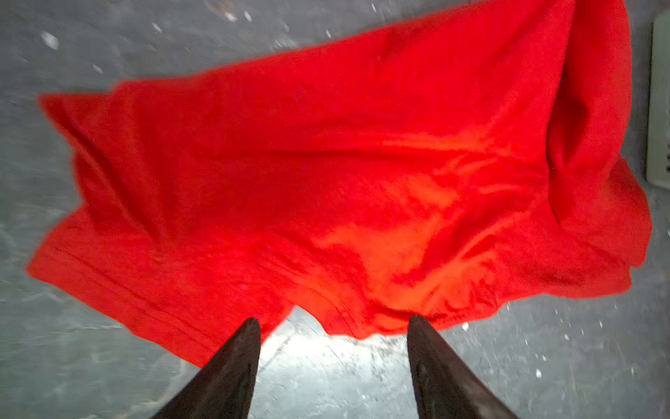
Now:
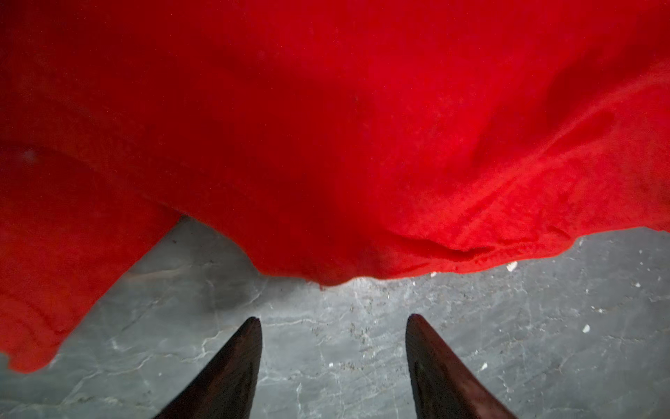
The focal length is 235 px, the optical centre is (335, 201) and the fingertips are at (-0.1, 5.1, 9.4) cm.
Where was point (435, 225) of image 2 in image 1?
[411, 302]
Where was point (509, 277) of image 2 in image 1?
[465, 334]
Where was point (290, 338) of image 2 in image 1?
[340, 377]
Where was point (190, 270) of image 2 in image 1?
[293, 335]
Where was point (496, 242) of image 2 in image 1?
[449, 311]
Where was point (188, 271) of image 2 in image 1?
[292, 336]
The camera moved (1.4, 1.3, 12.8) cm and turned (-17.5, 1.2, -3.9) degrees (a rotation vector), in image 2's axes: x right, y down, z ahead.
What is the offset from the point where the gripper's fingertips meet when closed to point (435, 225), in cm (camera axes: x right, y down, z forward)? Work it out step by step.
In image 1: (411, 302)
Lens distortion: small
Corrected for the turn = (411, 302) rotated by (17.5, -1.2, 3.9) degrees = (396, 229)
Parallax in x = 396 - 435 = -39 px
Pixels from centre = 396 - 335 = 61 px
Depth = (focal length × move right - pixels from centre × move ahead) / parallax = (235 × 1.4 - 61 × 12.8) / (-39) = (329 - 780.8) / (-39) = -451.8 / (-39) = 11.6 cm
Right of the camera = (x - centre x) × depth / focal length = (435 - 335) × 11.6 / 235 = 4.9 cm
Down from the camera = (y - centre y) × depth / focal length = (225 - 201) × 11.6 / 235 = 1.2 cm
From the fingertips = (right, down, depth) - fingertips = (4.9, 1.2, 11.6) - (-0.1, 5.1, 9.4) = (5.0, -3.9, 2.2) cm
Would closing now pinch that exact spot? no
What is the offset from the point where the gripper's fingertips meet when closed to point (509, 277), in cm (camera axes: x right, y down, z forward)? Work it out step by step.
In image 1: (465, 334)
Lens distortion: small
Corrected for the turn = (465, 334) rotated by (17.5, -1.2, 3.9) degrees = (438, 257)
Parallax in x = 438 - 509 = -71 px
Pixels from centre = 438 - 335 = 103 px
Depth = (focal length × move right - pixels from centre × move ahead) / parallax = (235 × 1.4 - 103 × 12.8) / (-71) = (329 - 1318.4) / (-71) = -989.4 / (-71) = 13.9 cm
Right of the camera ≈ 10.3 cm
Down from the camera ≈ 4.3 cm
From the fingertips = (right, down, depth) - fingertips = (10.3, 4.3, 13.9) - (-0.1, 5.1, 9.4) = (10.4, -0.8, 4.5) cm
Would closing now pinch that exact spot? no
